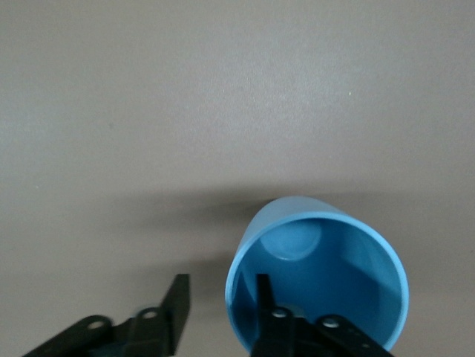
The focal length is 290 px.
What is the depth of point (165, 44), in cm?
20.3
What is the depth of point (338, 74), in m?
0.199
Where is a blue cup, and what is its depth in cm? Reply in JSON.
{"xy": [329, 264], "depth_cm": 19.6}
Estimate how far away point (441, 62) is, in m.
0.194
